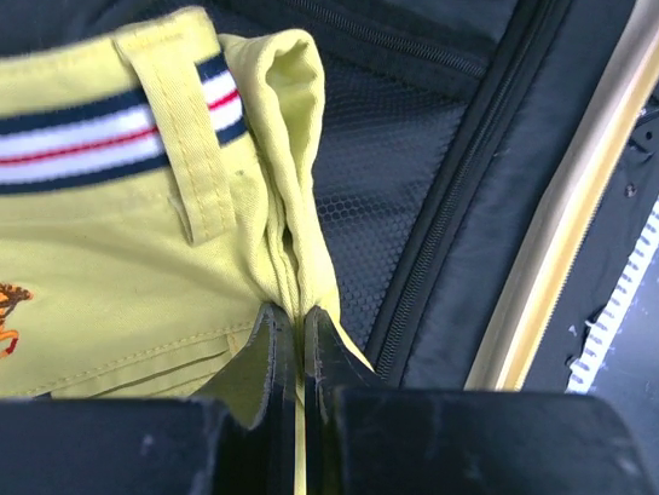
Of the striped waistband at x=41, y=140 and the cloth at x=77, y=268, which sits deeper in the scene?
Answer: The cloth.
distance camera the point at x=377, y=180
Give it in mm.
Answer: 219 mm.
Work out how far the point at x=218, y=229 is from the camera's viewpoint. Give it in mm.
Answer: 126 mm.
Tell me the distance between the striped waistband at x=41, y=140 and the cloth at x=77, y=268. Give it in mm.
Answer: 40 mm.
From this vantage point, how far off is the point at x=174, y=263, in mm?
Answer: 131 mm.
Report the point-to-point distance between the point at x=285, y=27 and the point at x=617, y=322. Give it in mm.
Answer: 326 mm.
